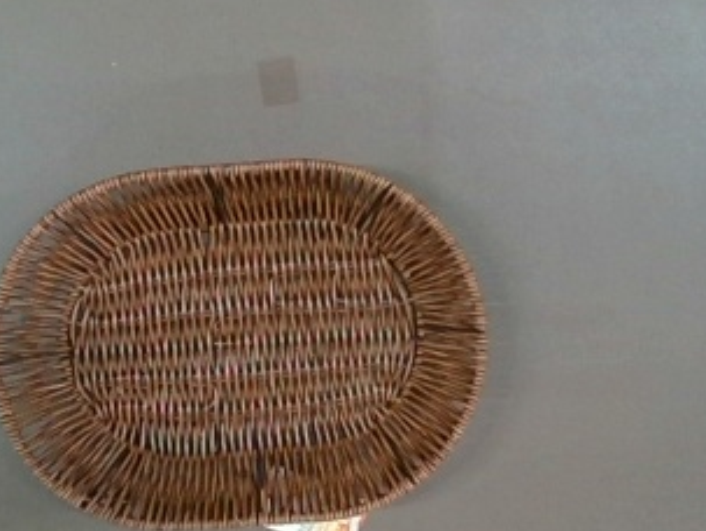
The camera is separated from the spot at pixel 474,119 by 0.574 m.
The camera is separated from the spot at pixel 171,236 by 0.569 m.
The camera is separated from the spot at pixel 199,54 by 0.566 m.
